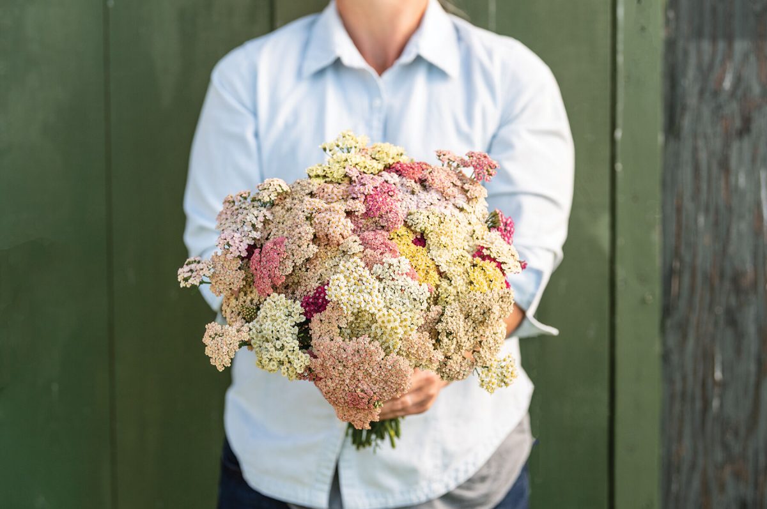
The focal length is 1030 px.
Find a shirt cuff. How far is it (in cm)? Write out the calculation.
Pixel: (530, 301)
Edge pixels: (528, 265), (533, 336)
Size in the image = sqrt((533 - 528)**2 + (336 - 265)**2) = 71 px
Physical size ~ 7.9 cm
Distance = focal length * physical size / size in the image = 1030 * 7.9 / 71 = 114.6 cm
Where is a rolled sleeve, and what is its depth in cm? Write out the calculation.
Pixel: (533, 183)
Edge pixels: (530, 52), (535, 335)
Size in the image = sqrt((535 - 530)**2 + (335 - 52)**2) = 283 px
Physical size ~ 32.8 cm
Distance = focal length * physical size / size in the image = 1030 * 32.8 / 283 = 119.4 cm
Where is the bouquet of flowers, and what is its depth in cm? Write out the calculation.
Pixel: (365, 278)
Edge pixels: (181, 284), (521, 266)
Size in the image = sqrt((521 - 181)**2 + (284 - 266)**2) = 340 px
Physical size ~ 31.9 cm
Distance = focal length * physical size / size in the image = 1030 * 31.9 / 340 = 96.6 cm
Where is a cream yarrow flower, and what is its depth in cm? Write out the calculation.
Pixel: (279, 337)
Edge pixels: (272, 294), (287, 378)
Size in the image = sqrt((287 - 272)**2 + (378 - 294)**2) = 85 px
Physical size ~ 7.8 cm
Distance = focal length * physical size / size in the image = 1030 * 7.8 / 85 = 94.5 cm
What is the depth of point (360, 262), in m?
0.934
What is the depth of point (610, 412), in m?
1.495
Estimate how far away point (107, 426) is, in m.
1.510
